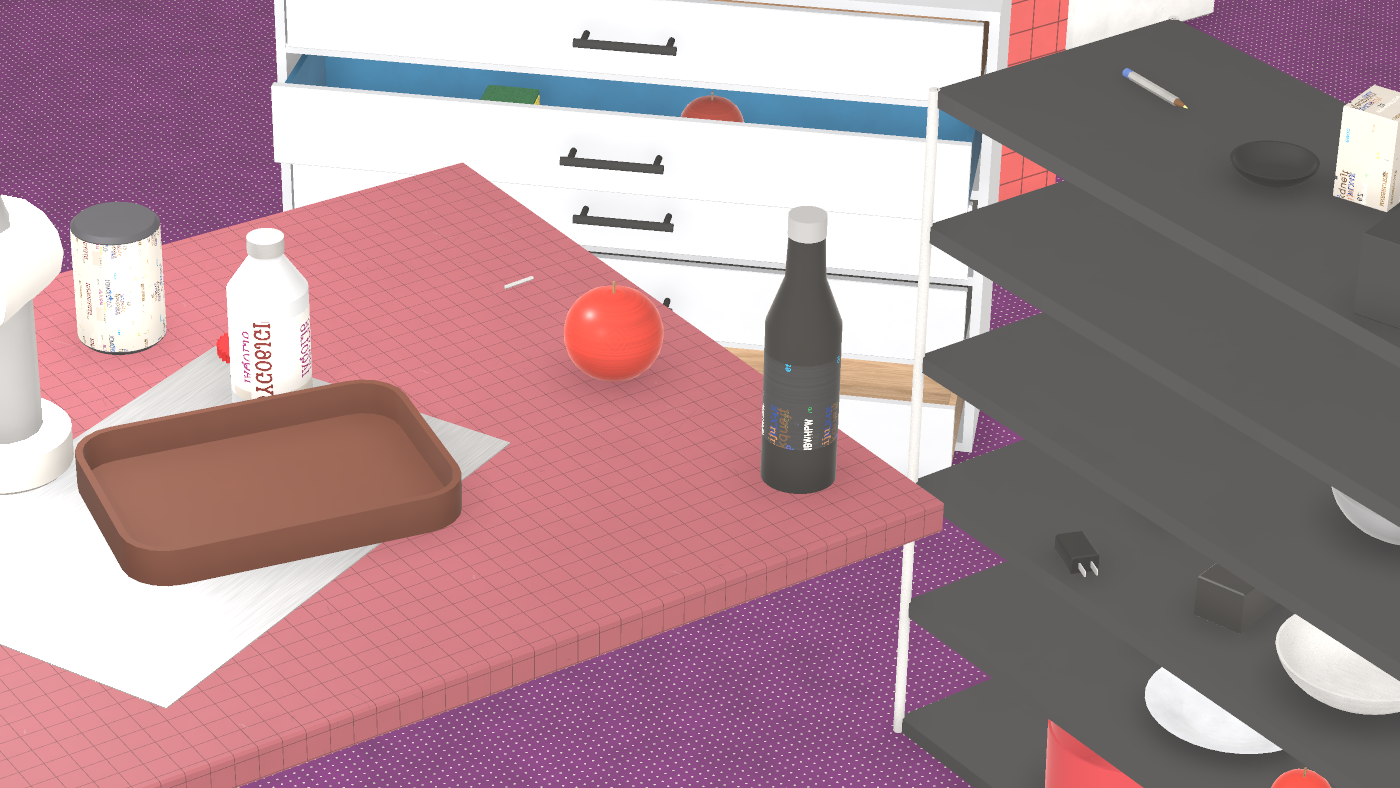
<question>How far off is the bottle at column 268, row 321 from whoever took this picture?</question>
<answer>Around 2.87 m.</answer>
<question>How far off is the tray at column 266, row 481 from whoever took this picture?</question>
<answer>Around 2.82 m.</answer>
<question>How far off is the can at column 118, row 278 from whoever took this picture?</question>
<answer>Around 2.97 m.</answer>
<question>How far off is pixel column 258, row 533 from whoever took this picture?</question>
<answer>Around 2.70 m.</answer>
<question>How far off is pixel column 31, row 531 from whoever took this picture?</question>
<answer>Around 2.76 m.</answer>
